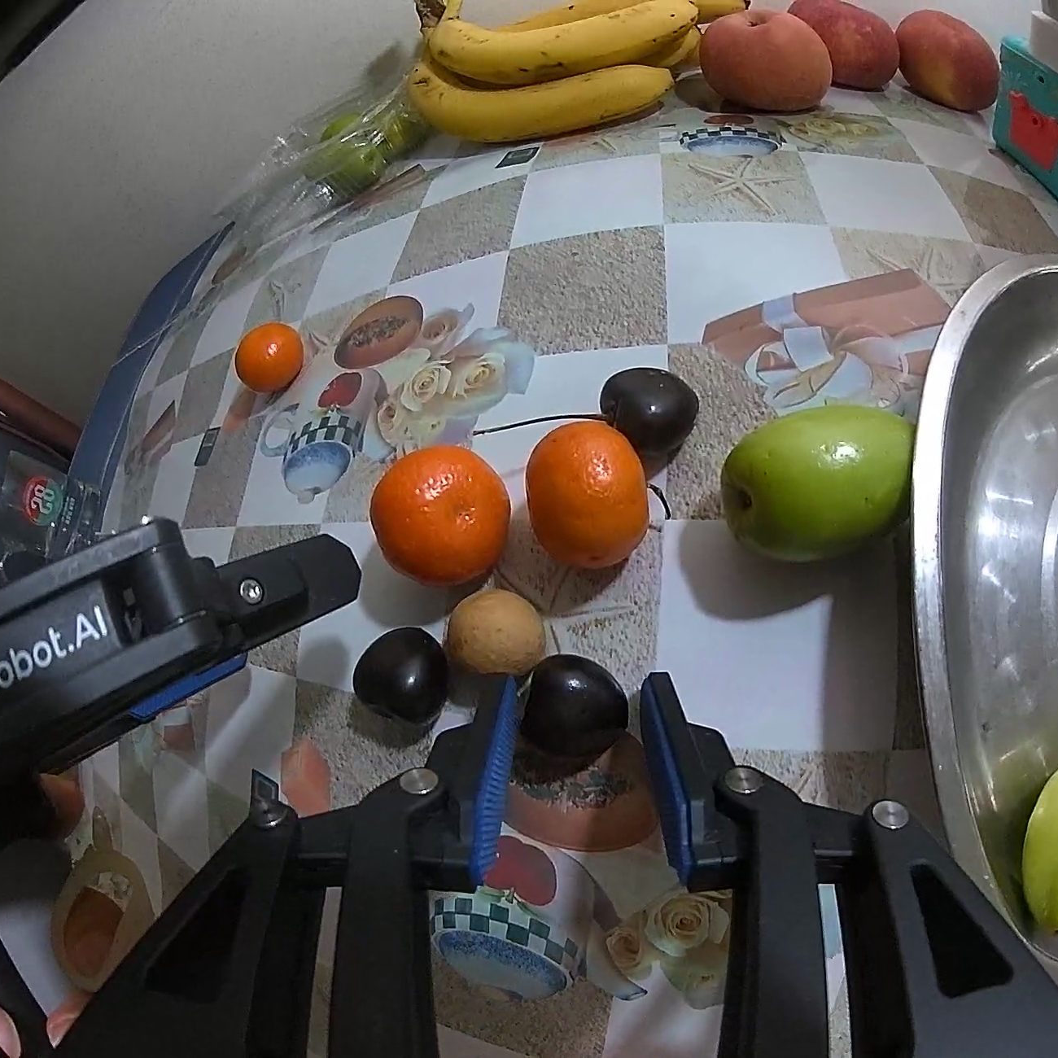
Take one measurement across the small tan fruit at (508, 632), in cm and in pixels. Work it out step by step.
Actual size ≈ 2.6 cm
Edges: (448, 628), (544, 635)
Apparent size = √((544 − 448)² + (635 − 628)²) = 96 px
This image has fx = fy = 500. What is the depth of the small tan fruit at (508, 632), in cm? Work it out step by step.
Distance = focal length × actual size ÷ apparent size = 500 × 2.6 ÷ 96 = 13.5 cm
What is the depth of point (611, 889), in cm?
11.6
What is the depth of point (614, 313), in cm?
16.1
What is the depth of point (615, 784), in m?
0.125
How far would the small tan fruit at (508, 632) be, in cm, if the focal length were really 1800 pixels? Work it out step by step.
Distance = focal length × actual size ÷ apparent size = 1800 × 2.6 ÷ 96 = 48.8 cm
